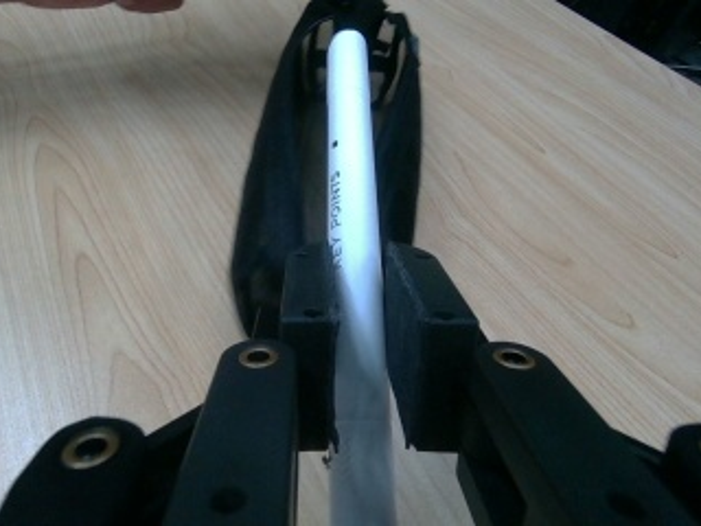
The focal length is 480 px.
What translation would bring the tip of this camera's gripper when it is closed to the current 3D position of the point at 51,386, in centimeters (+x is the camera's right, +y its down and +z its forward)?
(-11.9, 4.3, 6.7)

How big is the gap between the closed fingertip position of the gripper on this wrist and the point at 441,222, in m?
0.167

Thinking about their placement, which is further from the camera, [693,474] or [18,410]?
[18,410]

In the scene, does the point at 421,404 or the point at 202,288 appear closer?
the point at 421,404

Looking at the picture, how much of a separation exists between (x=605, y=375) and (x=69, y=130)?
1.036ft

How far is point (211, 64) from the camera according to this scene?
334 mm

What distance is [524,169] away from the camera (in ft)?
1.015

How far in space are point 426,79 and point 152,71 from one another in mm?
197

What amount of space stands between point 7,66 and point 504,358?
0.370 m

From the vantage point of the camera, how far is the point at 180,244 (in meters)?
0.232

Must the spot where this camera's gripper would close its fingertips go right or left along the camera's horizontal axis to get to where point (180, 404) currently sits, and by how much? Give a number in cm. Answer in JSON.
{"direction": "left", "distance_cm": 6.7}

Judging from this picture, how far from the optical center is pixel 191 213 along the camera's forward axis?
9.68 inches

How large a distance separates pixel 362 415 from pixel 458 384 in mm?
20

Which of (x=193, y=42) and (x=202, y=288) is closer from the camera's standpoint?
(x=202, y=288)

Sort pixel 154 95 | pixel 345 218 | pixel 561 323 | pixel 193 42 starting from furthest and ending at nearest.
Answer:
pixel 193 42 → pixel 154 95 → pixel 561 323 → pixel 345 218

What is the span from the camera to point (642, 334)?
24.4 centimetres

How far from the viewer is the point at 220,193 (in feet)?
0.846

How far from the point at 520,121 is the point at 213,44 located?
0.755ft

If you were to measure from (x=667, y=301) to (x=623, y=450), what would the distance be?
0.794ft

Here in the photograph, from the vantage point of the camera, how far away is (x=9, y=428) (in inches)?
6.62

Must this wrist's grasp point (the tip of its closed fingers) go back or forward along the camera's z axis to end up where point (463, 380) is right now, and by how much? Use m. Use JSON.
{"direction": "back", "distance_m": 0.036}

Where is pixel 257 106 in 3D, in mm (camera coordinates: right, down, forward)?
(-62, -104, 311)

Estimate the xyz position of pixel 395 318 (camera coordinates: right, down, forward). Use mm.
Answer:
(8, 10, 90)

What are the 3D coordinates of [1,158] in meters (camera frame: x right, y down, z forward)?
(-0.196, -0.058, 0.249)

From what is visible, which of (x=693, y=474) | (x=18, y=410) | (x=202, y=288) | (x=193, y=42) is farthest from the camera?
(x=193, y=42)

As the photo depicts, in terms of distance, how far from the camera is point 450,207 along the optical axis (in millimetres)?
278

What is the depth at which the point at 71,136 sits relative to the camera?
0.268 meters
